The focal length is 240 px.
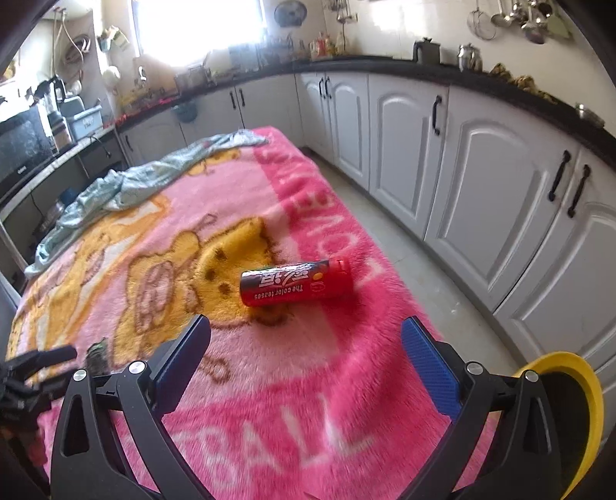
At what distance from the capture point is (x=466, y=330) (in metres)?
0.665

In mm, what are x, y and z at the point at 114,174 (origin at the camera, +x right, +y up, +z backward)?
(-507, 208, -446)

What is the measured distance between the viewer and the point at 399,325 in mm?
161

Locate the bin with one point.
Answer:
(578, 392)

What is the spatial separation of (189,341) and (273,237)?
0.586 ft

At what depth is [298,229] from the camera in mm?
263

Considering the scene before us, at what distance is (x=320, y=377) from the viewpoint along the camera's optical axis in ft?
0.492

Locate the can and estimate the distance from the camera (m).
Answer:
[297, 283], 0.183 m

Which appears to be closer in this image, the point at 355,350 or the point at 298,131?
the point at 355,350

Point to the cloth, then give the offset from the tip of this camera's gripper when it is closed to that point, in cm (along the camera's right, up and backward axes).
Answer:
[146, 185], offset (-34.6, 18.3, -28.2)

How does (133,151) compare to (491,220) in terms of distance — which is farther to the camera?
(133,151)

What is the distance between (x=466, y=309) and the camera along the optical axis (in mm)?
715

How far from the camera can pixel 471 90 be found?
1.232ft

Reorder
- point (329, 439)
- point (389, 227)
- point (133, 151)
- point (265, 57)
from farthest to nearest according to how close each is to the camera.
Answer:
1. point (265, 57)
2. point (133, 151)
3. point (389, 227)
4. point (329, 439)

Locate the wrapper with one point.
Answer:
(96, 358)

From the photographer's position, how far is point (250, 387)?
5.86 inches

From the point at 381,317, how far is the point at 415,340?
0.073 meters

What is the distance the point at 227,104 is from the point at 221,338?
157.4cm

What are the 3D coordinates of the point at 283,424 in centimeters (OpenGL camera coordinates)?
(-1.5, -11.5, -12.8)

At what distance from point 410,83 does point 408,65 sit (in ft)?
0.214

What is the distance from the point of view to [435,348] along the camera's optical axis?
0.083 metres
